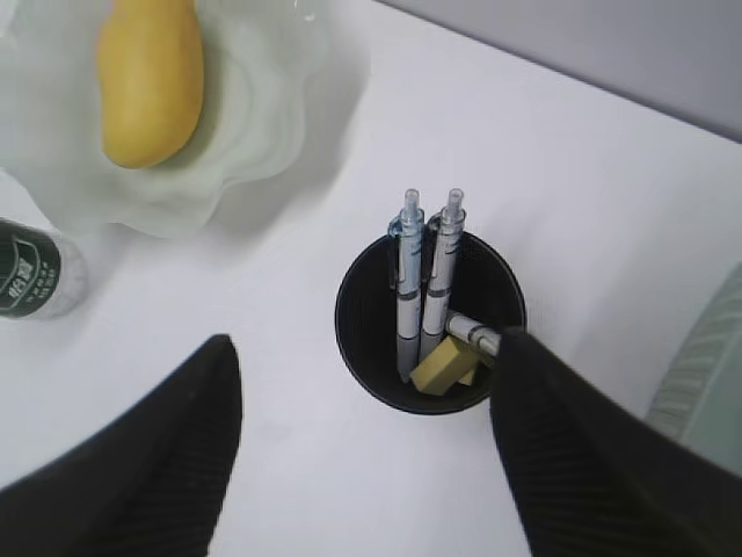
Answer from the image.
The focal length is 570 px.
1. Determine if the end effector, advanced 7 cm along its pointing direction, would still be short of the pen holder near (369,308).
yes
2. What's the left-right separation from the fingertips to the pen holder near (369,308) (centimeters)?
Looks like 0.3 cm to the right.
